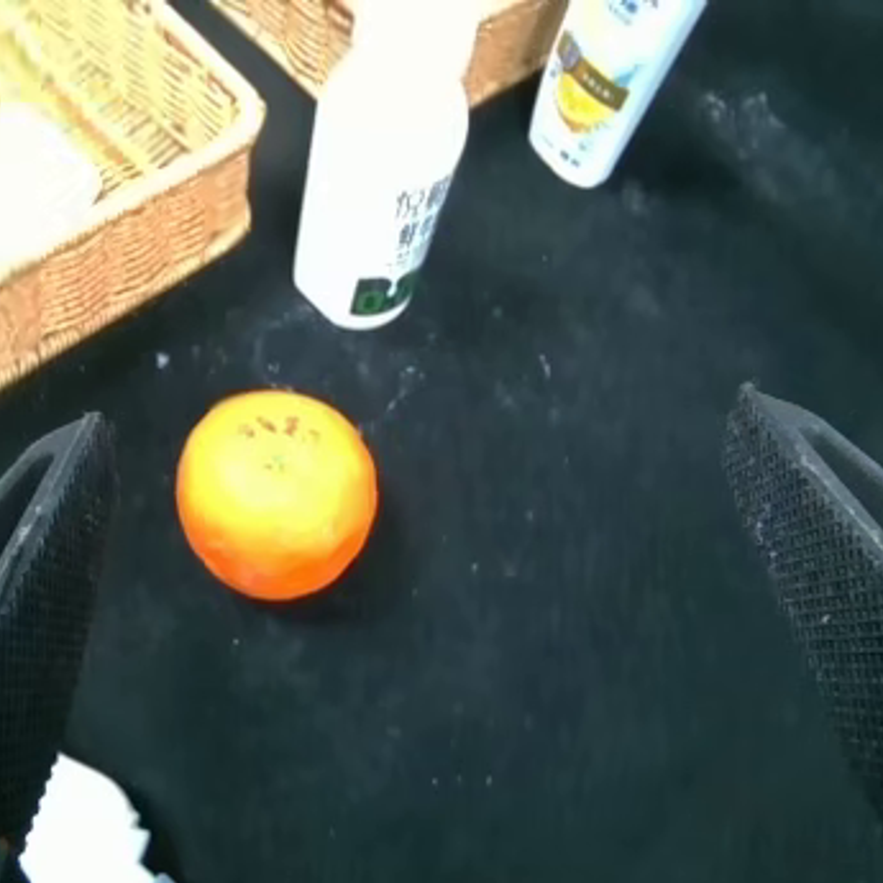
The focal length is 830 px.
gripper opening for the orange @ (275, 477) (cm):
6.9
